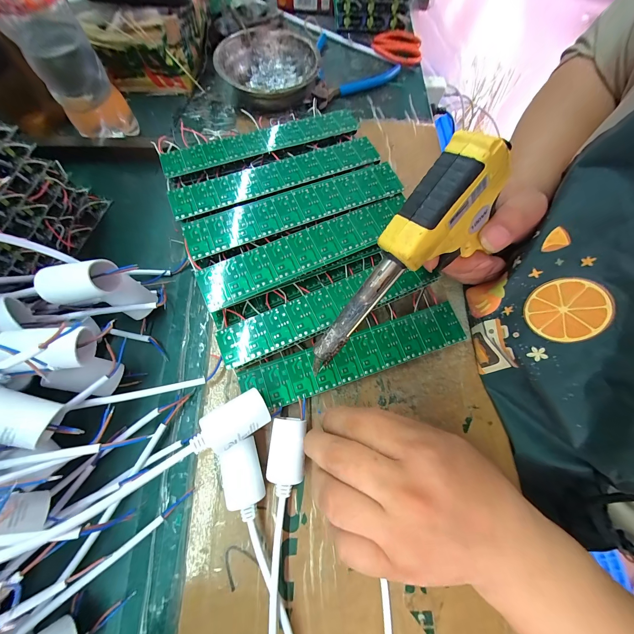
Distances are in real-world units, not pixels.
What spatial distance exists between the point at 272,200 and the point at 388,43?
1.282 ft

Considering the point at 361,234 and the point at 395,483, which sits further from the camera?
the point at 361,234

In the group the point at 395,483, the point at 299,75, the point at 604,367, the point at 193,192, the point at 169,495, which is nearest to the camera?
the point at 395,483

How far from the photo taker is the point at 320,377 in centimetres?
22.7

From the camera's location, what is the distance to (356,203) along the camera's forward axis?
0.246 m

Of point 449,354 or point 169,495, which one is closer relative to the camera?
point 169,495

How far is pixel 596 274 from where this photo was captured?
179 mm

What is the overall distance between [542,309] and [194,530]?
1.002 feet

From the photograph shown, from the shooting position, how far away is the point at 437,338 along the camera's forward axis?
243 mm

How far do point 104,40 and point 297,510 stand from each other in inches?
20.46

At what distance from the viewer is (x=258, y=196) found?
0.797ft

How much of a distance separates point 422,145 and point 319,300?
27.6 cm

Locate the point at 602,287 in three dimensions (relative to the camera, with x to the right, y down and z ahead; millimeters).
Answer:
(187, -19, 176)

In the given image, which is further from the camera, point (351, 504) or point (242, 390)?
point (242, 390)

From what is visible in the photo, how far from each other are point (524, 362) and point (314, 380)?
15.9 centimetres

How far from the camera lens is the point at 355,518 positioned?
13.9cm

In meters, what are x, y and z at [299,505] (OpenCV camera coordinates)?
(-0.014, 0.146, 0.208)

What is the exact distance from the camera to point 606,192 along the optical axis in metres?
0.180

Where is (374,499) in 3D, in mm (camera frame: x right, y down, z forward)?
(30, 96, 140)

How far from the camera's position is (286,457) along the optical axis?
194 millimetres

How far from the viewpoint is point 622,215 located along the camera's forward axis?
0.174 m

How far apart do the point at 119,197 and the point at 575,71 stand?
0.497 metres

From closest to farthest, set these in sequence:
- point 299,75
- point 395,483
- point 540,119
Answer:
point 395,483, point 540,119, point 299,75
